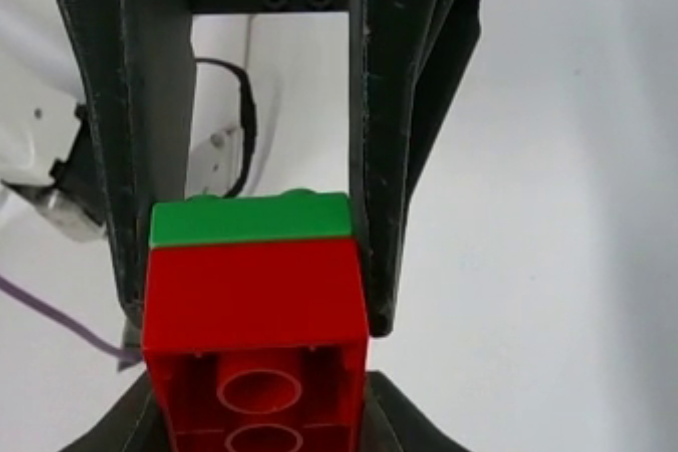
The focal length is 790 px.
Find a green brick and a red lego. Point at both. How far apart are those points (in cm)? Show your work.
Green brick: at (301, 215), depth ≈ 12.5 cm
Red lego: at (253, 326), depth ≈ 11.1 cm
Gap across the image ≈ 1.8 cm
Depth gap = 12.5 - 11.1 = 1.4 cm
Distance = sqrt(gap across the image^2 + depth gap^2) = sqrt(1.8^2 + 1.4^2) = 2.3 cm
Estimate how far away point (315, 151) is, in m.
0.601
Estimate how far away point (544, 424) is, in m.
0.370
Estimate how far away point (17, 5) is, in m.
0.878
